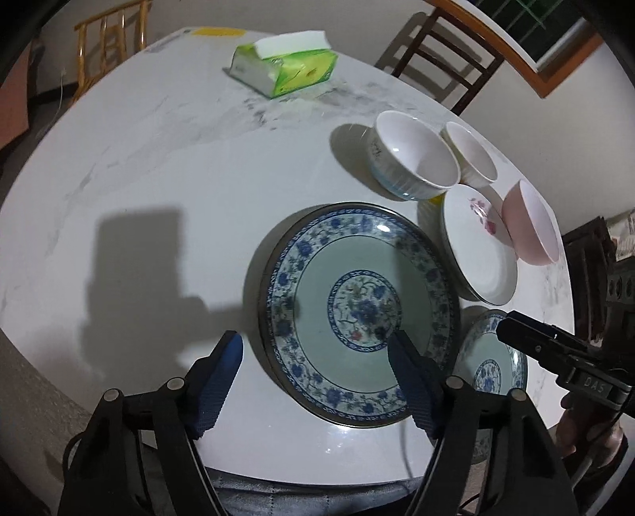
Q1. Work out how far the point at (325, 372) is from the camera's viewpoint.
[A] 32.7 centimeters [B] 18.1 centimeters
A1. B

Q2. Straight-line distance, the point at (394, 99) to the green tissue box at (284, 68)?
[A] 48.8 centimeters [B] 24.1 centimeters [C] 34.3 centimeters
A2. B

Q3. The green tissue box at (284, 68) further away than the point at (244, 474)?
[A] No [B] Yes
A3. B

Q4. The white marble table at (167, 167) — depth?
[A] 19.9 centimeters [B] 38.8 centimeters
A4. A

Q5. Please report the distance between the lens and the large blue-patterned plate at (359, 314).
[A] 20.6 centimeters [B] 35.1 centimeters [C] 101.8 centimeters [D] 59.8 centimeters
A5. A

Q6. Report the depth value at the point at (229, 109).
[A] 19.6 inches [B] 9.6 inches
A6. B

